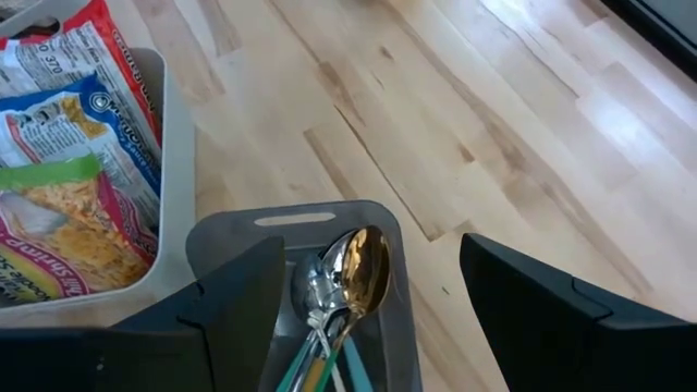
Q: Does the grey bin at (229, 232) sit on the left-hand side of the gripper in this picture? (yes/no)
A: Yes
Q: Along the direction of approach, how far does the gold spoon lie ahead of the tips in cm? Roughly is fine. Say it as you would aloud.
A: Twelve centimetres
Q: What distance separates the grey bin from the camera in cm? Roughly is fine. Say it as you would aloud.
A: Twenty-four centimetres
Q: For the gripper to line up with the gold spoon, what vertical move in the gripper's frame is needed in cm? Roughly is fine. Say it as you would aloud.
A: Seven centimetres down
